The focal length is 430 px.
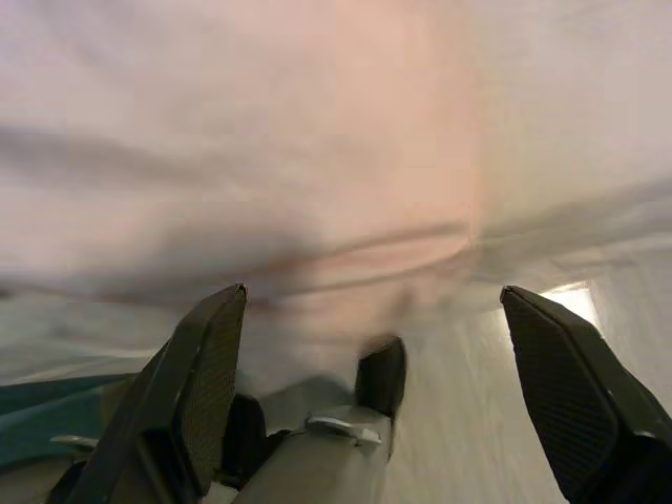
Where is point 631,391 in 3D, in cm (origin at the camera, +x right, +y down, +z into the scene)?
(5.0, 2.4, 7.0)

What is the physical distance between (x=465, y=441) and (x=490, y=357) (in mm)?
123

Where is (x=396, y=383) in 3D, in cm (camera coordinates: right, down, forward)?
(8.8, 20.1, 61.7)

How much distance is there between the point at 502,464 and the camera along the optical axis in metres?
0.581

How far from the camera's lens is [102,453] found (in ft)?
0.207

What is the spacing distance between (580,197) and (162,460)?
21.4 centimetres

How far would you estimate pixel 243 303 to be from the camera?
109 millimetres

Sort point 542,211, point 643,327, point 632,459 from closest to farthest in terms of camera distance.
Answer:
point 632,459 → point 542,211 → point 643,327

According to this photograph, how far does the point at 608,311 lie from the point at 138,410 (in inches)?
25.82

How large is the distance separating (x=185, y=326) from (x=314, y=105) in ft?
0.292

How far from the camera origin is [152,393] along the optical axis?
70 millimetres

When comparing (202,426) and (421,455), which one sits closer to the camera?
(202,426)

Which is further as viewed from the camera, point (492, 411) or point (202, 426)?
point (492, 411)

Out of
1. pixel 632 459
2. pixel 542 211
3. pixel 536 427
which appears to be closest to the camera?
pixel 632 459

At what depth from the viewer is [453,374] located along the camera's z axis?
611 millimetres

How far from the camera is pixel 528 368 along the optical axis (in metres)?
0.097

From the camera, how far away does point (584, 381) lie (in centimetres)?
7.4

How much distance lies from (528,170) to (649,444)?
0.152 meters

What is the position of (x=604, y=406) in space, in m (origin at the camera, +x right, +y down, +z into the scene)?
(0.044, 0.027, 0.069)

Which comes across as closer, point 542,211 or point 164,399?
point 164,399

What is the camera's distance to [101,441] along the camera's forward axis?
0.213 feet

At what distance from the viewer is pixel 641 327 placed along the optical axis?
569 mm
